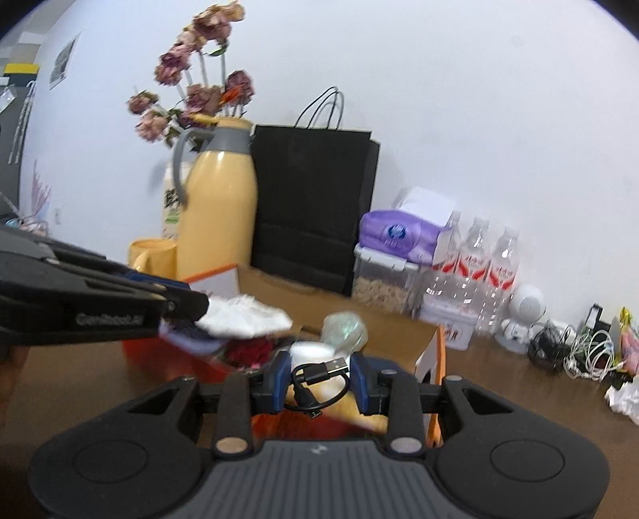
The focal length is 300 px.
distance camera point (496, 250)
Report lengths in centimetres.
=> I'd estimate 51.3 cm.
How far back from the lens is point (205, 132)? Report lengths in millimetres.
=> Roughly 409 mm.
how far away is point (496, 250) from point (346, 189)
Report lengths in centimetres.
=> I get 31.9 cm.
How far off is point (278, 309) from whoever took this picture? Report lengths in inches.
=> 18.2 in, roughly.
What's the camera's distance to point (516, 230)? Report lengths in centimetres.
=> The depth is 48.4 cm.
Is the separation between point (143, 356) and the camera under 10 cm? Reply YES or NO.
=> NO
